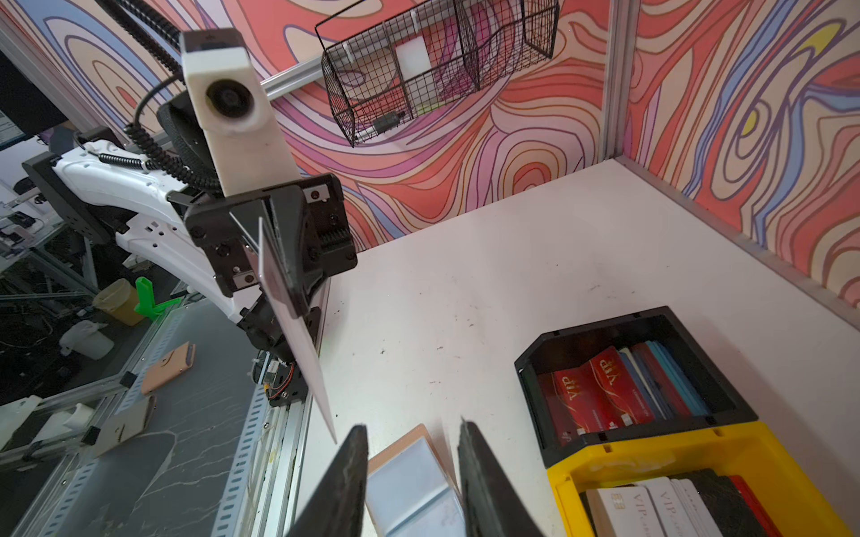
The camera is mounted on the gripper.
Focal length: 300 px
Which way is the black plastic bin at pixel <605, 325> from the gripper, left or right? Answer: Right.
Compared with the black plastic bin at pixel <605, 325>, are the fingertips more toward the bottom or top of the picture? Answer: Bottom.
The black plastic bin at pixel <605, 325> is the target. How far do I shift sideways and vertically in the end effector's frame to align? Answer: Right 8.9 in, then down 5.1 in.
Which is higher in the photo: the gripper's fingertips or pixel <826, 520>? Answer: The gripper's fingertips.
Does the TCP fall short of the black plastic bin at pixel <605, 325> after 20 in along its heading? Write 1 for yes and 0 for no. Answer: 0
